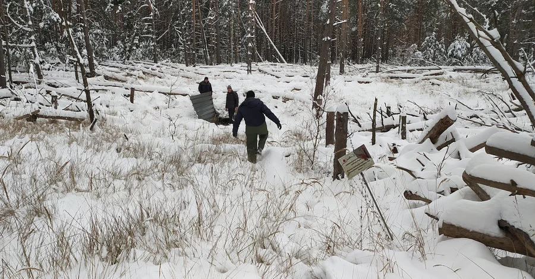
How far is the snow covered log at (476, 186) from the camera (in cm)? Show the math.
Edge pixels: (462, 172), (488, 200)
True span ≈ 29.5 cm
Span in pixels = √((488 − 462)² + (200 − 172)²) = 38 px
Focal length ≈ 290 px
Distance = focal length × true span / span in pixels = 290 × 29.5 / 38 = 225.1 cm
